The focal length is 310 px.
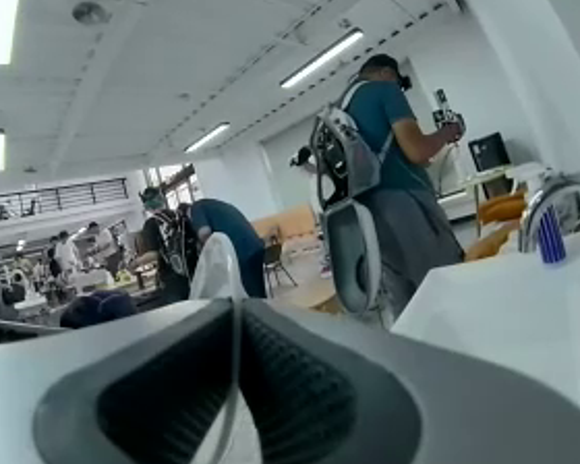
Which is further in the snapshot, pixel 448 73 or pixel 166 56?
pixel 448 73

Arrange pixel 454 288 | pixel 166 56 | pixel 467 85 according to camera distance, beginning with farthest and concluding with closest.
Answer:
pixel 467 85
pixel 166 56
pixel 454 288

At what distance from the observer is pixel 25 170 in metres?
3.35

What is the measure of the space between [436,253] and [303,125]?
399.2 cm

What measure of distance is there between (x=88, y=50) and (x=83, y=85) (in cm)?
44.9

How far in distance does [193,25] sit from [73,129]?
6.301ft

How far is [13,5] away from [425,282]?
7.439ft

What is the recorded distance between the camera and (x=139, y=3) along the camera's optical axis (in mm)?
1547

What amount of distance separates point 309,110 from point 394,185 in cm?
379.6

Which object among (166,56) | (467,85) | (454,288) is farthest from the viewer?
(467,85)

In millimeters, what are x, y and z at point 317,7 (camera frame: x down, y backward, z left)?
(-2299, -2727, -377)

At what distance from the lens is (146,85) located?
3.06 metres

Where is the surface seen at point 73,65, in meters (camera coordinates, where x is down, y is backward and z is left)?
(-1.446, -2.135, 1.976)

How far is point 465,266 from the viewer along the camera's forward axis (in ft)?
2.90

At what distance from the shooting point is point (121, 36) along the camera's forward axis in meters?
1.81

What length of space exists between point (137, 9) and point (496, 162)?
3.99 meters

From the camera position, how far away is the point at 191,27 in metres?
2.34

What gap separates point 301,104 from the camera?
15.450ft

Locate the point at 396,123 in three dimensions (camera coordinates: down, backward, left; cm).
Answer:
(-43.3, -124.5, -45.9)

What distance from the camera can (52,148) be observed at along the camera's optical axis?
3349 mm

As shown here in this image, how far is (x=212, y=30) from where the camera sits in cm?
248.9

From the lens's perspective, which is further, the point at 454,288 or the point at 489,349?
the point at 454,288
